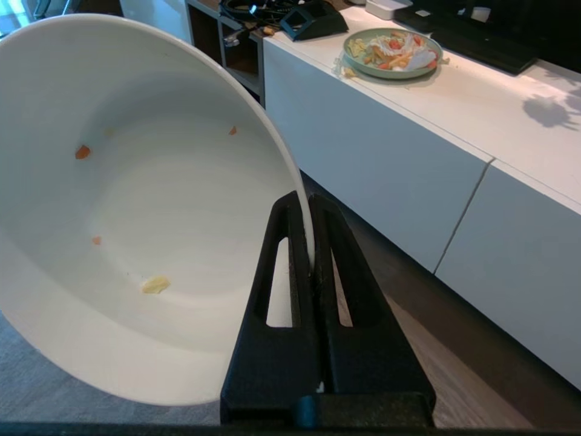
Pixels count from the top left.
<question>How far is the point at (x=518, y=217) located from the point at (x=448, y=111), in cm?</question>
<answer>I get 21.7 cm.</answer>
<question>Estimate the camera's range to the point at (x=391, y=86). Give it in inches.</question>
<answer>The camera is 29.3 in from the point at (x=391, y=86).</answer>
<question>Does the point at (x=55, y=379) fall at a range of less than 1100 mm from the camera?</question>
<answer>Yes</answer>
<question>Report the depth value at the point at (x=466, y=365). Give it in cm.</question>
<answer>Its depth is about 81.3 cm.</answer>
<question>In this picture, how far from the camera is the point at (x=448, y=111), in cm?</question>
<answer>Roughly 69.0 cm from the viewpoint.</answer>
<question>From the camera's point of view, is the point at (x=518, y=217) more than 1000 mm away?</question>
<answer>No</answer>
